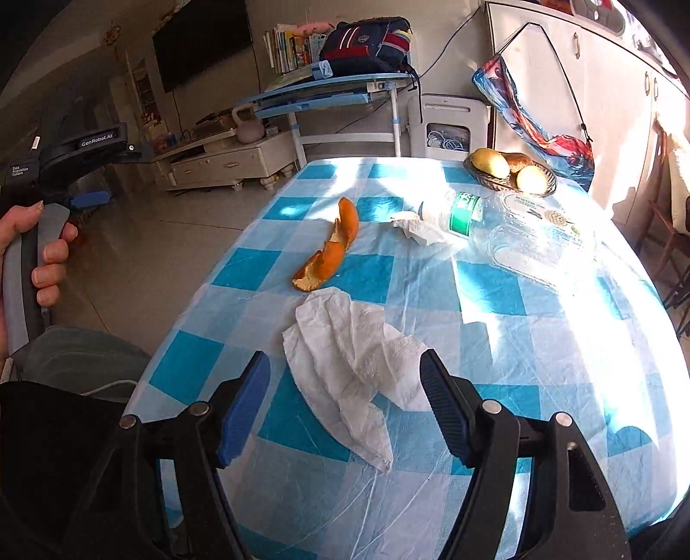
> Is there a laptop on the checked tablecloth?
No, there isn't one
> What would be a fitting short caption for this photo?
Clearing scraps from a sunlit table
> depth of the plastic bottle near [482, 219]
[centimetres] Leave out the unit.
18.6
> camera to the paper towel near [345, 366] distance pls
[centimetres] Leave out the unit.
15.1
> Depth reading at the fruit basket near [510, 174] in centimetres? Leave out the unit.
31.5
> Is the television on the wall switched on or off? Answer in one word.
Off
